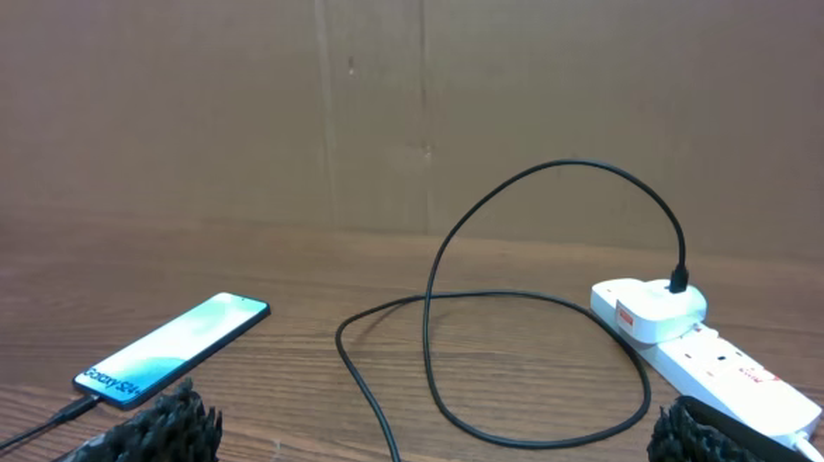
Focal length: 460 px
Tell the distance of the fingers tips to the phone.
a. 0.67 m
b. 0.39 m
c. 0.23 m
b.
